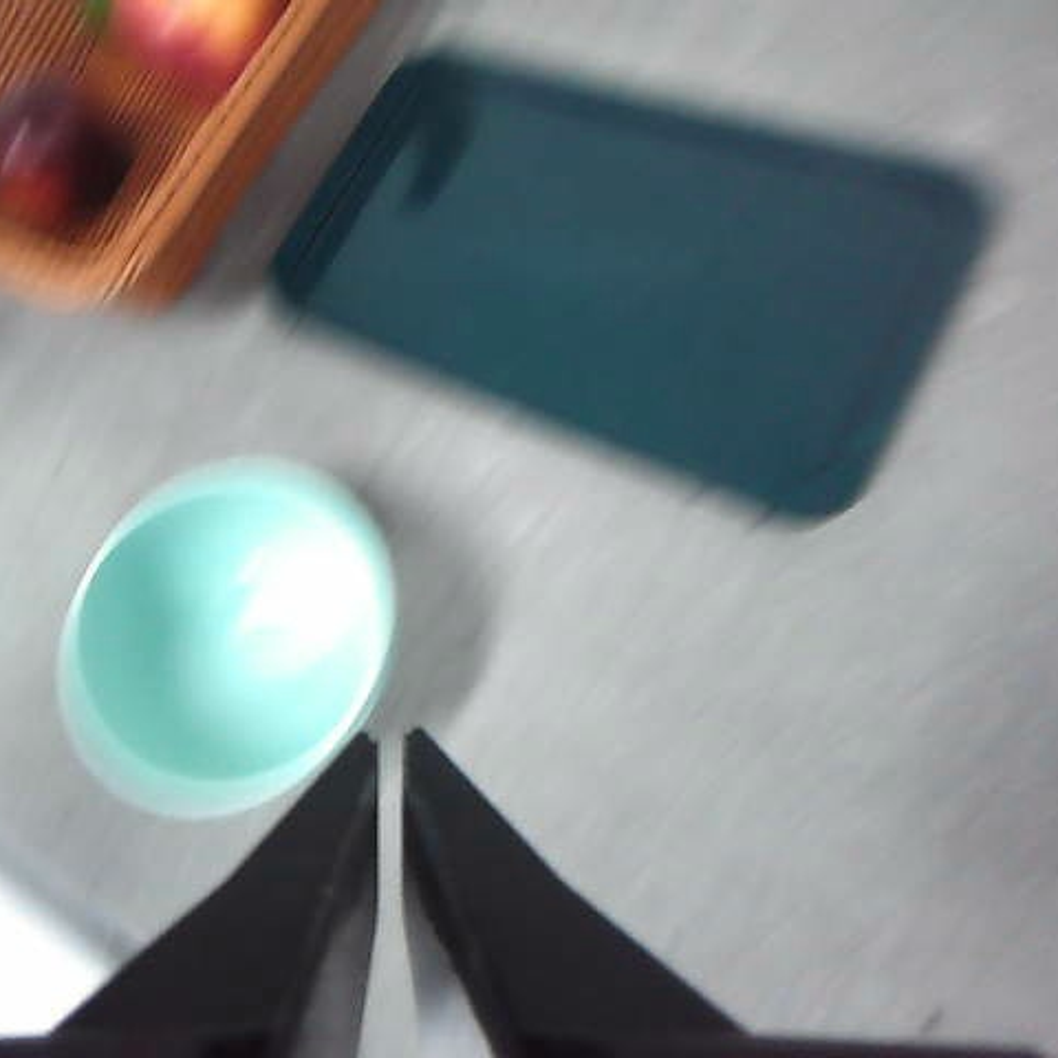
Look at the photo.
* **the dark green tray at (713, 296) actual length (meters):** 0.268
